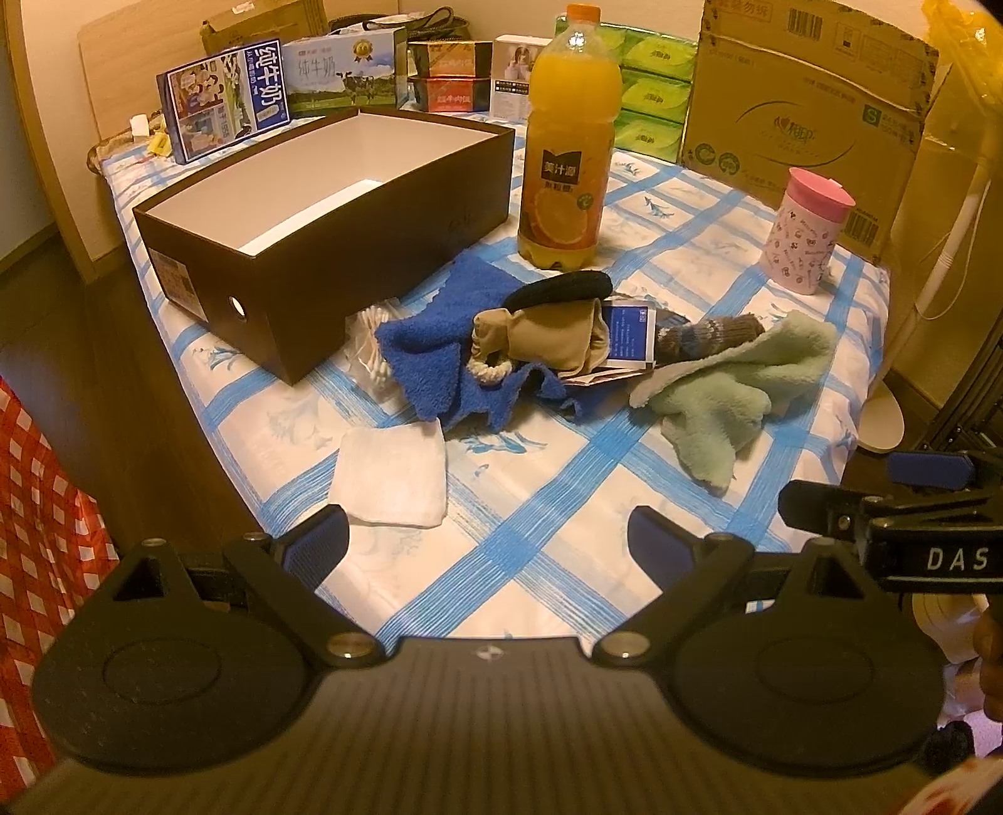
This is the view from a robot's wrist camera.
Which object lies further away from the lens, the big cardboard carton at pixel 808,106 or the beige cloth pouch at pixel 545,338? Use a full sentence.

Between the big cardboard carton at pixel 808,106 and the beige cloth pouch at pixel 545,338, the one lying at greater depth is the big cardboard carton.

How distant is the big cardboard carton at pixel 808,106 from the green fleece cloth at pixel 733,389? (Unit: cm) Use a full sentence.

The distance from the green fleece cloth at pixel 733,389 to the big cardboard carton at pixel 808,106 is 59.1cm.

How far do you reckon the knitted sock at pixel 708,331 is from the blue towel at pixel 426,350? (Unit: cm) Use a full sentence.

In the real scene, the knitted sock at pixel 708,331 and the blue towel at pixel 426,350 are separated by 20.2cm, point to point.

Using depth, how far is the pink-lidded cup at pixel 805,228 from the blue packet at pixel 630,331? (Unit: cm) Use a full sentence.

The distance separating the pink-lidded cup at pixel 805,228 and the blue packet at pixel 630,331 is roughly 32.2cm.

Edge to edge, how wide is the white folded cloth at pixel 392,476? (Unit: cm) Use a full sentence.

The span of the white folded cloth at pixel 392,476 from edge to edge is 7.6cm.

